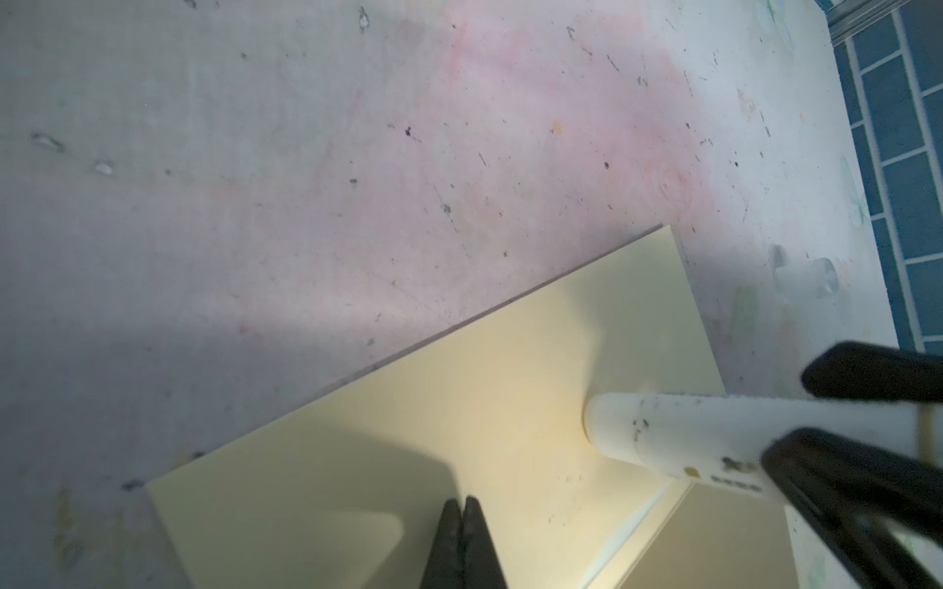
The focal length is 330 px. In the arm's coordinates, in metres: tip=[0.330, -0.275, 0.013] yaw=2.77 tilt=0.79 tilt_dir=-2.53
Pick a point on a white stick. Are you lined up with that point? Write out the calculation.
White stick: pixel (663, 433)
Going straight down, the gripper lands at: (445, 506)
Gap right in the image ≈ 0.059 m
Gap up in the image ≈ 0.019 m
Image right, in the arm's axes = (cos(yaw), sin(yaw)) = (cos(2.77), sin(2.77)) = (-0.932, 0.363)
Image up, in the arm's axes = (-sin(yaw), cos(yaw)) = (-0.363, -0.932)
Move = gap right · image right + gap up · image up = 0.059 · (-0.932, 0.363) + 0.019 · (-0.363, -0.932) = (-0.062, 0.004) m
Target = tip + move = (0.330, -0.275) + (-0.062, 0.004) = (0.268, -0.271) m
Distance to move = √((-0.062)² + 0.004²) = 0.062 m
Lined up (within 0.02 m)? 0.062 ≥ 0.02, so no
